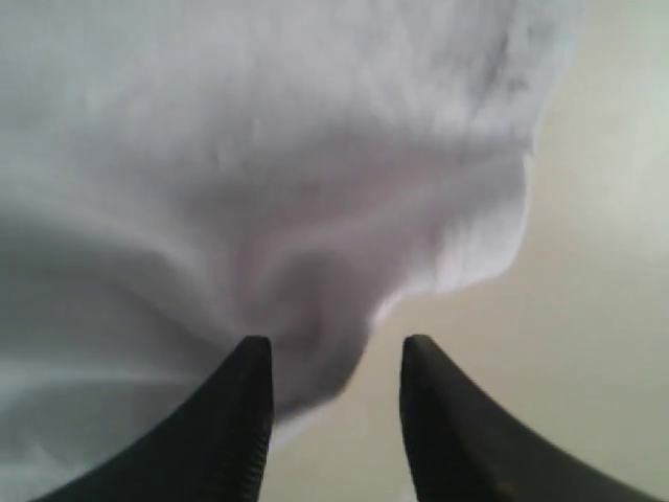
Of the pair pixel (100, 106) and pixel (489, 339), the one farther out is pixel (489, 339).
Of pixel (567, 306) and pixel (521, 469), the lower depth value goes to pixel (521, 469).
The camera is separated from pixel (465, 331) by 18 cm.
The real-world distance between pixel (465, 331) and pixel (489, 339) is approximately 1 cm.
